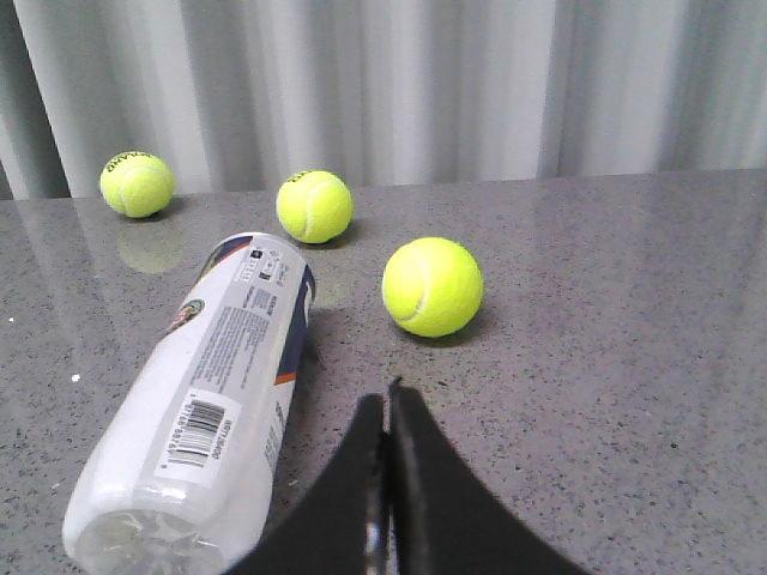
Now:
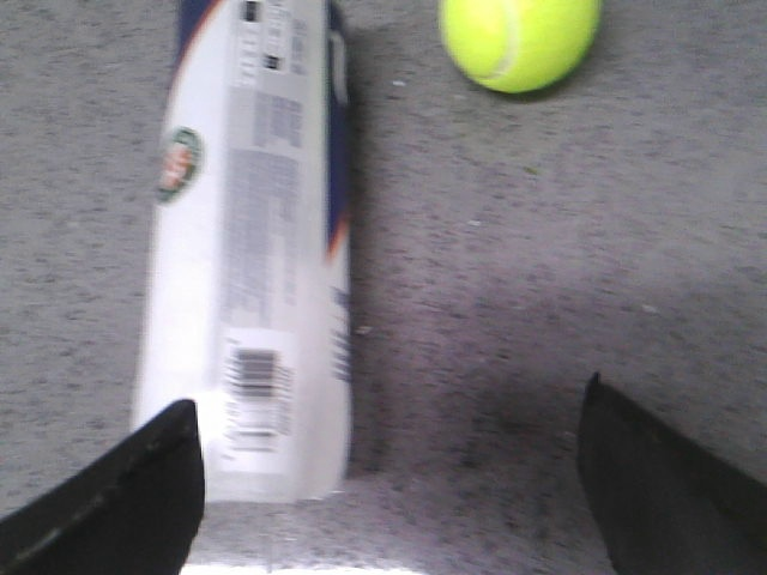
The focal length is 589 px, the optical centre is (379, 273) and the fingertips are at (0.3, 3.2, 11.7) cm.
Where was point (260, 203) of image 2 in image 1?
[235, 331]
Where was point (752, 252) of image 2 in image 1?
[613, 434]
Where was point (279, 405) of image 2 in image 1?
[216, 439]
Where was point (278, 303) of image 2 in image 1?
[233, 384]
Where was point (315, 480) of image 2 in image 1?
[231, 519]
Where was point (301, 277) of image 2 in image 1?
[254, 376]
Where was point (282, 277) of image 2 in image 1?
[239, 372]
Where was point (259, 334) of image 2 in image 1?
[213, 396]
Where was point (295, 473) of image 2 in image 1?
[215, 497]
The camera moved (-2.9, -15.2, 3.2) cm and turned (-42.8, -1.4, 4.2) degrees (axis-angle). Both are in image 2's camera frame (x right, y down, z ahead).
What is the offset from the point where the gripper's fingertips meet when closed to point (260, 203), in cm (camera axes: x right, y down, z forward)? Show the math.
In image 1: (235, 331)
Lens distortion: small
Without the rotation = (235, 331) rotated by (42.8, 1.4, -4.2) degrees = (205, -157)
Parallax in y = -157 − 203 = -360 px
Pixels from centre = -157 − 273 = -430 px
Depth = (focal length × move down − pixels from centre × move ahead) ÷ parallax = (589 × (-15.2) − (-430) × 3.2) ÷ (-360) = (-8952.8 − (-1376)) ÷ (-360) = -7576.8 ÷ (-360) = 21.0 cm
Right of the camera = (x − centre x) × depth ÷ focal length = (260 − 379) × 21.0 ÷ 589 = -4.2 cm
Down from the camera = (y − centre y) × depth ÷ focal length = (203 − 273) × 21.0 ÷ 589 = -2.5 cm
From the fingertips = (right, down, depth) − fingertips = (-4.2, -2.5, 21.0) − (0.3, 3.2, 11.7) = (-4.5, -5.7, 9.3) cm
Is that point where the fingertips would close? no
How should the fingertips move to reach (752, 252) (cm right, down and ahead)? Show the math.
In image 1: (613, 434)
Lens distortion: small
Without the rotation = (613, 434) rotated by (42.8, 1.4, -4.2) degrees = (649, -56)
Parallax in y = -56 − 252 = -308 px
Pixels from centre = -56 − 273 = -329 px
Depth = (focal length × move down − pixels from centre × move ahead) ÷ parallax = (589 × (-15.2) − (-329) × 3.2) ÷ (-308) = (-8952.8 − (-1052.8)) ÷ (-308) = -7900 ÷ (-308) = 25.6 cm
Right of the camera ≈ 16.0 cm
Down from the camera ≈ -0.9 cm
From the fingertips = (right, down, depth) − fingertips = (16.0, -0.9, 25.6) − (0.3, 3.2, 11.7) = (15.7, -4.1, 13.9) cm
Is that point where the fingertips would close? no
